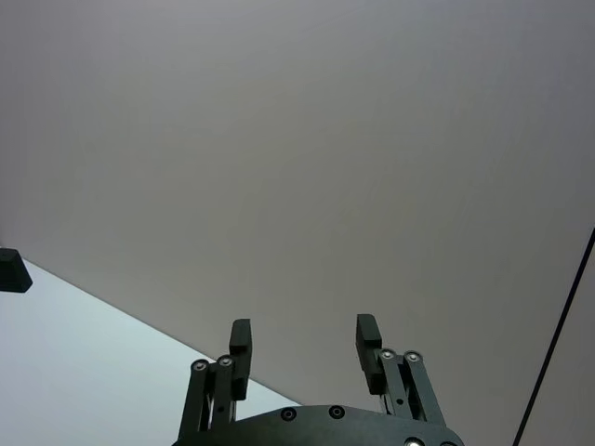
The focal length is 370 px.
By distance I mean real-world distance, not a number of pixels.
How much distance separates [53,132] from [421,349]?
664 millimetres

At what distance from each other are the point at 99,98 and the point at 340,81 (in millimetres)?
387

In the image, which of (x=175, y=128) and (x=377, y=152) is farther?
(x=175, y=128)

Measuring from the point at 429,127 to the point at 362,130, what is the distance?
0.226ft

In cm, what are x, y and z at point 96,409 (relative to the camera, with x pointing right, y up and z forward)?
(-22.7, -21.2, 41.3)

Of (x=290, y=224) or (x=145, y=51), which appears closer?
(x=290, y=224)

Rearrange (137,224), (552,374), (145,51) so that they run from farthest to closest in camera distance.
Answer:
(137,224) → (145,51) → (552,374)

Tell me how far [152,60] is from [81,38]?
0.151 m

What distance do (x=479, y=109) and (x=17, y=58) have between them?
2.427 feet

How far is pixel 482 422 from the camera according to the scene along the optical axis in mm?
384

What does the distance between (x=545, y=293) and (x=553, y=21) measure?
24.0 cm

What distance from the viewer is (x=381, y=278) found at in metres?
0.410

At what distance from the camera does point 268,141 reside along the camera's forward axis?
0.448 m

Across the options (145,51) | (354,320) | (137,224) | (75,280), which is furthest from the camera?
(75,280)

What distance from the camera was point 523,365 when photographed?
0.358 meters

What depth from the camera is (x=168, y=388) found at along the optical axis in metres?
0.460

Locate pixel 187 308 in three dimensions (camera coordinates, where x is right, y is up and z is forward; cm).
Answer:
(-16.2, -12.8, 54.8)

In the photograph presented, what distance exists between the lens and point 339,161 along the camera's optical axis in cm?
41.2

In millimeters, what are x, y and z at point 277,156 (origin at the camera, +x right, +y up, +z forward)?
(-22, 81, 445)

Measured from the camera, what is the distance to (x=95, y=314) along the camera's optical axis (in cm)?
57.2

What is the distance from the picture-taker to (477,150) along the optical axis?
1.144 feet

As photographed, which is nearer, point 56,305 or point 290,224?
point 290,224

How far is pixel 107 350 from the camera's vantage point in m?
0.503
